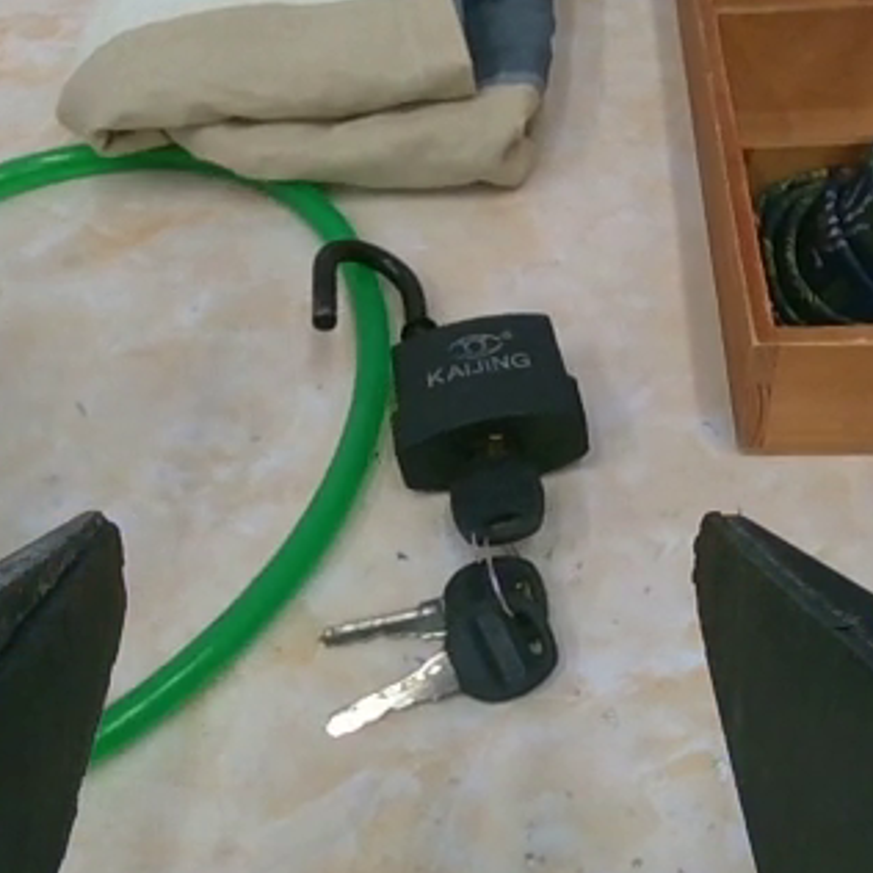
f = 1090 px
Where in the image can you see the black padlock?
Answer: (487, 399)
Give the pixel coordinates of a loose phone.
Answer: Not in frame.
Find a key and give the pixel.
Answer: (501, 501)
